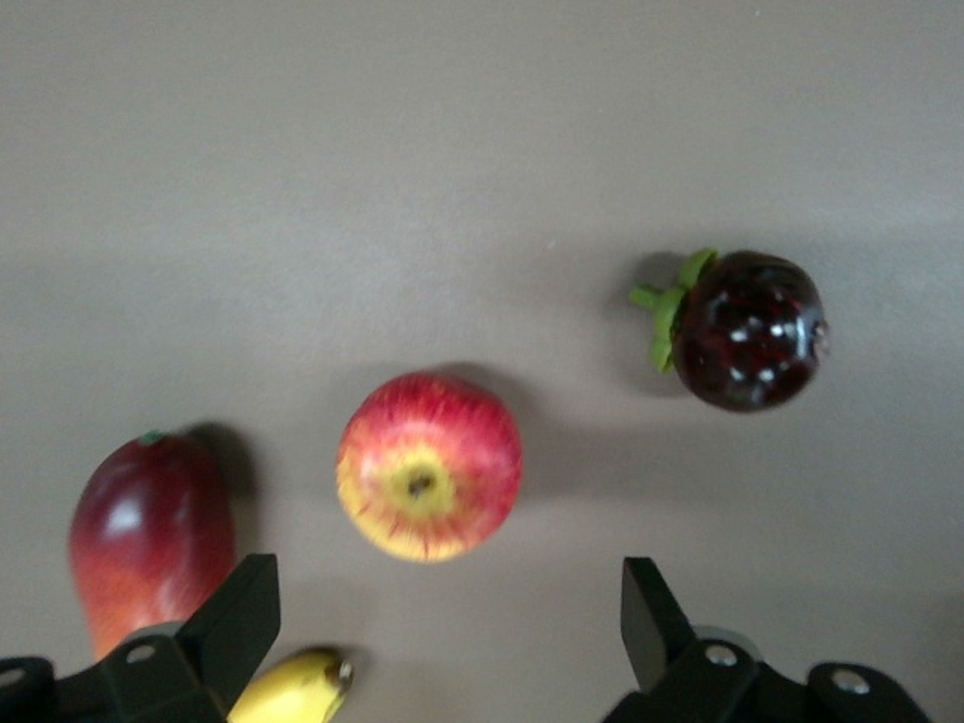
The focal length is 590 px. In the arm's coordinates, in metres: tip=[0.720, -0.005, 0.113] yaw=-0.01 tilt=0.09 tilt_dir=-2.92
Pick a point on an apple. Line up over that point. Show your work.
Apple: at (430, 464)
Where the gripper would land: (472, 519)
Error right in the picture: about -0.015 m
Error up in the picture: about 0.021 m
Picture right, in the arm's axes = (cos(yaw), sin(yaw)) = (cos(-0.01), sin(-0.01)) = (1.000, -0.010)
Picture up, in the arm's axes = (-sin(yaw), cos(yaw)) = (0.010, 1.000)
Move = error right * picture right + error up * picture up = -0.015 * (1.000, -0.010) + 0.021 * (0.010, 1.000) = (-0.015, 0.021) m
New position = tip + move = (0.720, -0.005) + (-0.015, 0.021) = (0.705, 0.016) m
Length of the move = sqrt((-0.015)^2 + 0.021^2) = 0.026 m
Lined up before moving (within 0.02 m)? 0.026 >= 0.02, so no
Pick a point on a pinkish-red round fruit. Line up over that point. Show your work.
Pinkish-red round fruit: at (151, 535)
Where the gripper would land: (472, 519)
Error right in the picture: about -0.136 m
Error up in the picture: about -0.013 m
Picture right, in the arm's axes = (cos(yaw), sin(yaw)) = (cos(-0.01), sin(-0.01)) = (1.000, -0.010)
Picture up, in the arm's axes = (-sin(yaw), cos(yaw)) = (0.010, 1.000)
Move = error right * picture right + error up * picture up = -0.136 * (1.000, -0.010) + (-0.013) * (0.010, 1.000) = (-0.136, -0.012) m
New position = tip + move = (0.720, -0.005) + (-0.136, -0.012) = (0.584, -0.017) m
Length of the move = sqrt((-0.136)^2 + (-0.012)^2) = 0.137 m
Lined up before moving (within 0.02 m)? 0.137 >= 0.02, so no
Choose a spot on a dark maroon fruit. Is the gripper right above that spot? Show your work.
Dark maroon fruit: at (747, 332)
Where the gripper would land: (472, 519)
Error right in the picture: about 0.099 m
Error up in the picture: about 0.067 m
Picture right, in the arm's axes = (cos(yaw), sin(yaw)) = (cos(-0.01), sin(-0.01)) = (1.000, -0.010)
Picture up, in the arm's axes = (-sin(yaw), cos(yaw)) = (0.010, 1.000)
Move = error right * picture right + error up * picture up = 0.099 * (1.000, -0.010) + 0.067 * (0.010, 1.000) = (0.100, 0.066) m
New position = tip + move = (0.720, -0.005) + (0.100, 0.066) = (0.820, 0.061) m
Length of the move = sqrt(0.100^2 + 0.066^2) = 0.120 m
Lined up (within 0.02 m)? 0.120 >= 0.02, so no
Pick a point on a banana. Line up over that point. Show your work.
Banana: at (294, 687)
Where the gripper would land: (472, 519)
Error right in the picture: about -0.092 m
Error up in the picture: about -0.099 m
Picture right, in the arm's axes = (cos(yaw), sin(yaw)) = (cos(-0.01), sin(-0.01)) = (1.000, -0.010)
Picture up, in the arm's axes = (-sin(yaw), cos(yaw)) = (0.010, 1.000)
Move = error right * picture right + error up * picture up = -0.092 * (1.000, -0.010) + (-0.099) * (0.010, 1.000) = (-0.093, -0.098) m
New position = tip + move = (0.720, -0.005) + (-0.093, -0.098) = (0.627, -0.103) m
Length of the move = sqrt((-0.093)^2 + (-0.098)^2) = 0.135 m
Lined up before moving (within 0.02 m)? 0.135 >= 0.02, so no
